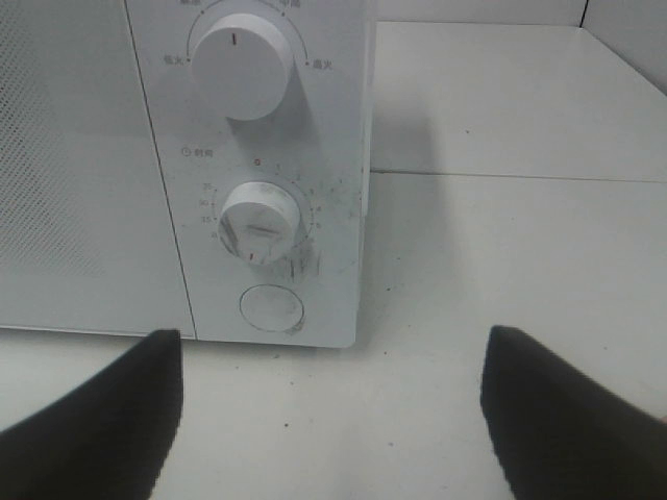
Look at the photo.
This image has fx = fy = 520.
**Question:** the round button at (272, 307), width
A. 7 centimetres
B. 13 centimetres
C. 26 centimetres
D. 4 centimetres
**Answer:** D.

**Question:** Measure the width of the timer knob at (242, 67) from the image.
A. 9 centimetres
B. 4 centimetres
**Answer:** B.

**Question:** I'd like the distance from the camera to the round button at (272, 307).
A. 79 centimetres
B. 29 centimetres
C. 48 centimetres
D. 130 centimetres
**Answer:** B.

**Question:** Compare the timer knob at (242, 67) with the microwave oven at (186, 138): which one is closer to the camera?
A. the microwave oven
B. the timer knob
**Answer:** B.

